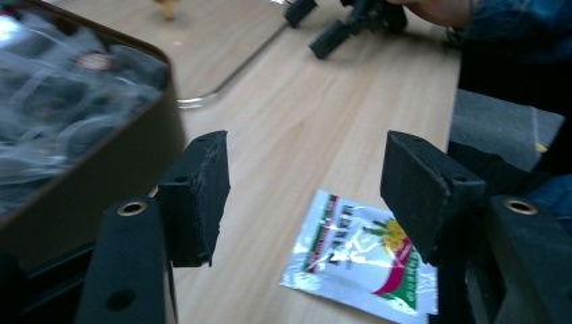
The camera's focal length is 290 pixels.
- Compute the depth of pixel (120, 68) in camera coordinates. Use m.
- 0.197 m
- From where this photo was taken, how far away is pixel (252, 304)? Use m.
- 0.163 m
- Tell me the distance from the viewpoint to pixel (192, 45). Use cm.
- 31.1 cm
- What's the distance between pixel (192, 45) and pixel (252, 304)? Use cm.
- 26.5 cm
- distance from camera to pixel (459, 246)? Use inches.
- 3.1 in
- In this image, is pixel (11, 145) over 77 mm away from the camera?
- Yes
